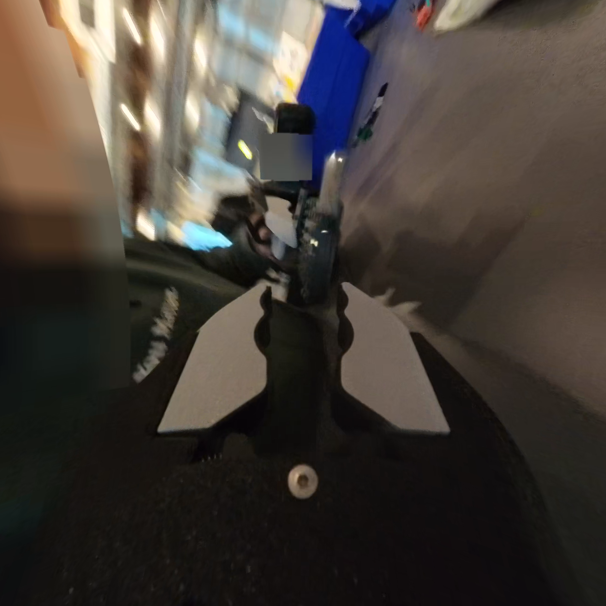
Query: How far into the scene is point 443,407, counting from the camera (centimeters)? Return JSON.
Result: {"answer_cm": 6.7}
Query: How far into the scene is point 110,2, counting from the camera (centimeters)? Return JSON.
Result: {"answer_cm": 243.9}
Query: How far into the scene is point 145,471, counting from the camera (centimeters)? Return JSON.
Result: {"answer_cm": 5.4}
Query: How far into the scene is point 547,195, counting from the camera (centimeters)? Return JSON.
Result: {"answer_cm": 12.6}
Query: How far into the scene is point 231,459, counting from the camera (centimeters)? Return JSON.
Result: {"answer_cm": 5.4}
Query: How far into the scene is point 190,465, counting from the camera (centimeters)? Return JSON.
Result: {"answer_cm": 5.4}
